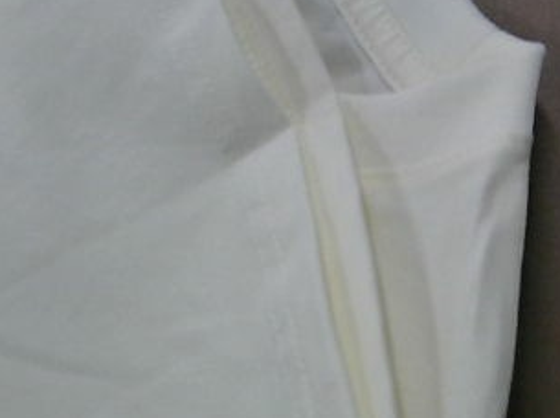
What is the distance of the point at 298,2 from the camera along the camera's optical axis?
22.0 cm

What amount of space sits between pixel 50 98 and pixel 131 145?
0.028 m

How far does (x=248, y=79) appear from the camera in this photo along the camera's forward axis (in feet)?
0.726

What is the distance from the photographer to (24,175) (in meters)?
0.243

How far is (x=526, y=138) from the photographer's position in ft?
0.656

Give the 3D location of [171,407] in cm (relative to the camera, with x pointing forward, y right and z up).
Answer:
(27.3, -3.4, -6.3)

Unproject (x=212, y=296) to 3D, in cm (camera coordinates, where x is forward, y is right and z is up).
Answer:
(27.3, -2.1, -2.8)

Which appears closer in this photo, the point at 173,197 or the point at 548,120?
the point at 548,120

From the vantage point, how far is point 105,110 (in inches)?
9.31

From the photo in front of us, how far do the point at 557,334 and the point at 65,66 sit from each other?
14.9 cm

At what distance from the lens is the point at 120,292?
23.5 cm

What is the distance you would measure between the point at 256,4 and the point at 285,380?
11.3cm

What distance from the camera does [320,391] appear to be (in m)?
0.255

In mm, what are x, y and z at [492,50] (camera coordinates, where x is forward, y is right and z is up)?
(205, 52, 39)

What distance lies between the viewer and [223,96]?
226 millimetres

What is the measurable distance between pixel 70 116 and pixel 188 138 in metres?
0.034

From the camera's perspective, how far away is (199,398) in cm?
27.6

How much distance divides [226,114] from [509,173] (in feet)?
0.249

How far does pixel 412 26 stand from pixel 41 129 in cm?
10.6
